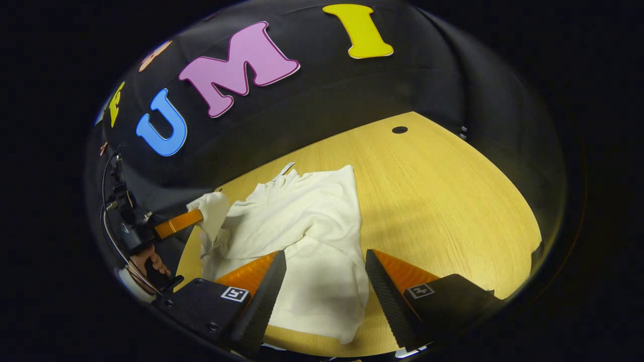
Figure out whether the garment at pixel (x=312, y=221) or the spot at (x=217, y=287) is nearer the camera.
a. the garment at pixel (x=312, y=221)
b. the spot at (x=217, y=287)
b.

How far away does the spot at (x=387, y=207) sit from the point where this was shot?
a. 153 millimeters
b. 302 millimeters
b.

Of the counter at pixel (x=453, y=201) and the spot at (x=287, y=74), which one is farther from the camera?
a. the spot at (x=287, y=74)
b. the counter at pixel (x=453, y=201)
a.

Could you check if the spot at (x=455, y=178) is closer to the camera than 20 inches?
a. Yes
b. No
a.

